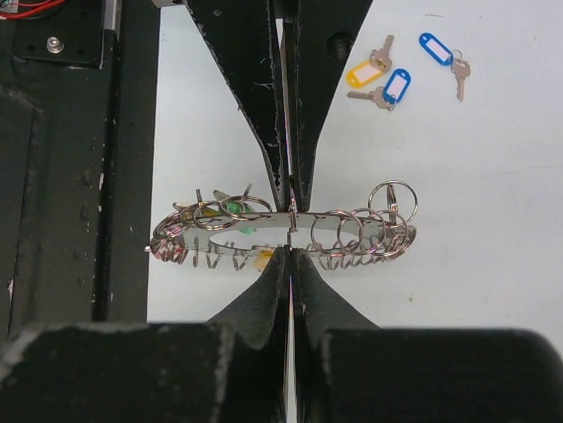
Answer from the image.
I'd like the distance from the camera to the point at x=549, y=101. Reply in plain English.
That's 473 mm.
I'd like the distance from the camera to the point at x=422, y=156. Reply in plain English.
That's 421 mm.
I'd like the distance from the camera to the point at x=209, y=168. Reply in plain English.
That's 377 mm.
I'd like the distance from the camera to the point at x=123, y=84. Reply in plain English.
That's 381 mm.
